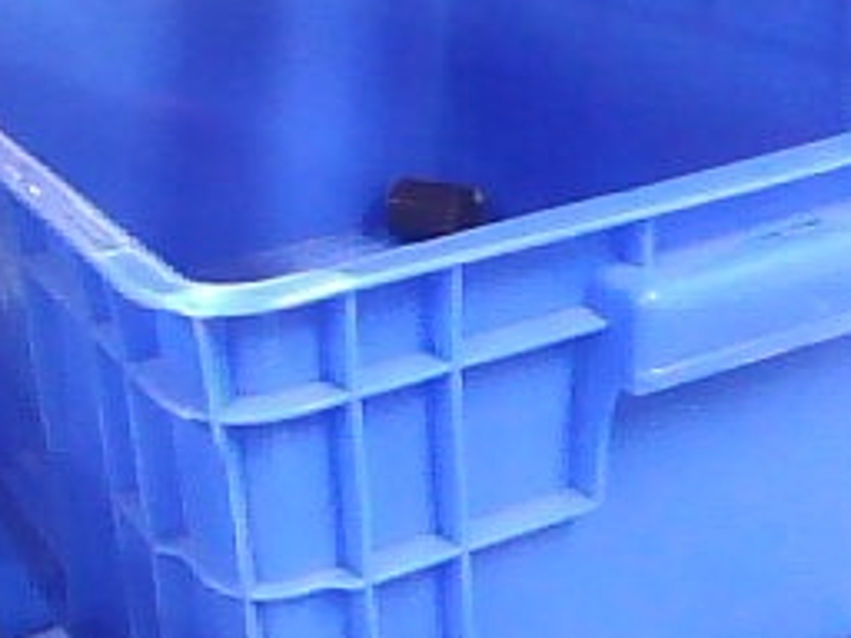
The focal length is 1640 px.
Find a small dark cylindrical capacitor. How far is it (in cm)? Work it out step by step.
Pixel: (440, 204)
Endpoints: (383, 211), (483, 211)
Apparent size = 483 − 383 = 100 px
Actual size ≈ 4.9 cm
Depth = focal length × actual size ÷ apparent size = 1640 × 4.9 ÷ 100 = 80.4 cm
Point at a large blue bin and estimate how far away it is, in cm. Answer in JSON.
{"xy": [357, 463], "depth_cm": 36.3}
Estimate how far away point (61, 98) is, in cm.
74.5
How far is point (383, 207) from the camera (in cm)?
81.5
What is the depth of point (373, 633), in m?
0.386
